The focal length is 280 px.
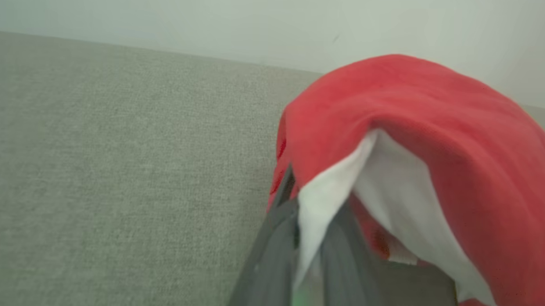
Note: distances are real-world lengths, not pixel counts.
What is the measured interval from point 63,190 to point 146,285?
0.075 metres

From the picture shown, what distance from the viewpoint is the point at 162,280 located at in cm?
13.7

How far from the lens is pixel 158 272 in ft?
0.457

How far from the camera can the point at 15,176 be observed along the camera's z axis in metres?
0.166

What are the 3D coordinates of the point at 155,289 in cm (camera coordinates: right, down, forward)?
(-5.3, 6.3, 13.4)

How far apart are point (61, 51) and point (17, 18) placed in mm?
264

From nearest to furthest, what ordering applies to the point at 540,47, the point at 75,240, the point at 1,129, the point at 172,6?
the point at 75,240 < the point at 1,129 < the point at 172,6 < the point at 540,47

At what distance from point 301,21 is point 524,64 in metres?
0.521

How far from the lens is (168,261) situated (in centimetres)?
14.4

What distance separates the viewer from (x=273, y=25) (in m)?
0.485

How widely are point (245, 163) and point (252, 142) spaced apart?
2.3 cm

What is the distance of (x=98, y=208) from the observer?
0.158 m

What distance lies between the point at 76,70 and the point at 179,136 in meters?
0.129

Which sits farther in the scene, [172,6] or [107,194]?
[172,6]

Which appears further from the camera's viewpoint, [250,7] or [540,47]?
[540,47]

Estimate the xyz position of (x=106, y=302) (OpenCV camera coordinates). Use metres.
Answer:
(-0.072, 0.065, 0.128)

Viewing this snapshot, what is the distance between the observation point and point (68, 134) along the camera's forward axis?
0.642 feet

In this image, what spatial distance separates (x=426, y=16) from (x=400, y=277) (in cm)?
51.2

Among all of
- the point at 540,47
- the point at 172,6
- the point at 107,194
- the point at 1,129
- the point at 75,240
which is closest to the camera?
the point at 75,240

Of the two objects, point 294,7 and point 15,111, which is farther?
point 294,7

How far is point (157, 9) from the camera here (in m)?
0.457

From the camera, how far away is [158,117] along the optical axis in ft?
0.734

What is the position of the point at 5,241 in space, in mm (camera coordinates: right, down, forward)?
(-125, 41, 140)
